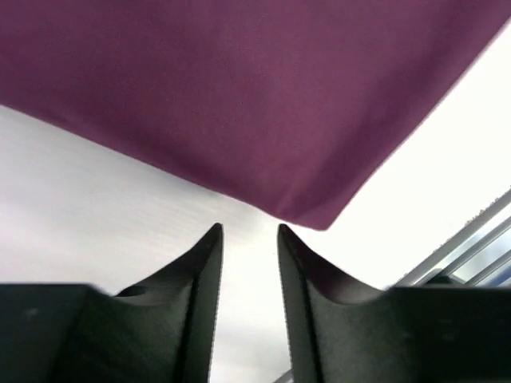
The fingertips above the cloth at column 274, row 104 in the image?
No.
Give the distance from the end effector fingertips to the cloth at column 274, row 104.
6.0 cm.
